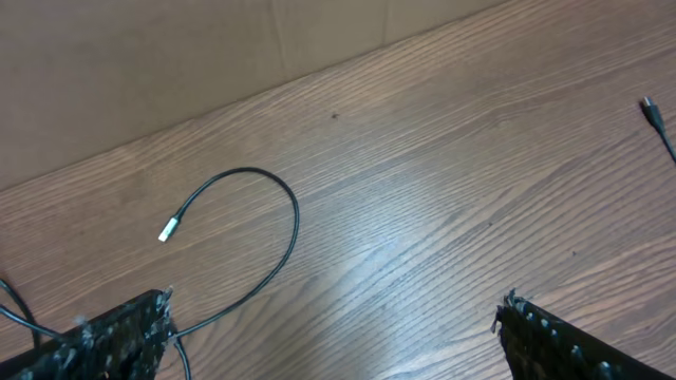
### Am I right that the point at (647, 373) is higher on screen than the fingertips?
no

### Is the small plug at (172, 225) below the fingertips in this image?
no

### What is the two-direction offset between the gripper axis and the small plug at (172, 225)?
0.199 metres to the left and 0.145 metres down

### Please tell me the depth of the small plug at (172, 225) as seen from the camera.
~0.408 metres

